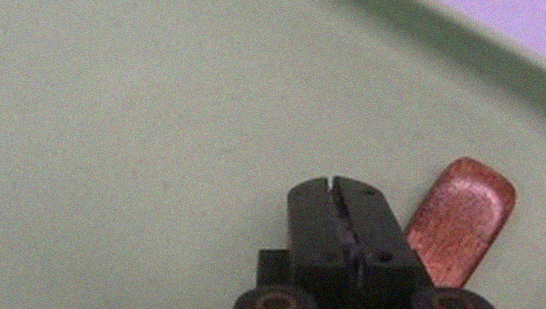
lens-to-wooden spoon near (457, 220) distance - 4.1 in
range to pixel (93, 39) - 5.3 in
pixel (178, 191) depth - 4.7 in
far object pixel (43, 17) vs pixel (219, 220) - pixel (43, 17)
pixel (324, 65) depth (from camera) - 4.9 in
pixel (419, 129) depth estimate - 4.6 in
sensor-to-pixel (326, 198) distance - 3.6 in
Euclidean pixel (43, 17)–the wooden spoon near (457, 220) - 4.5 in
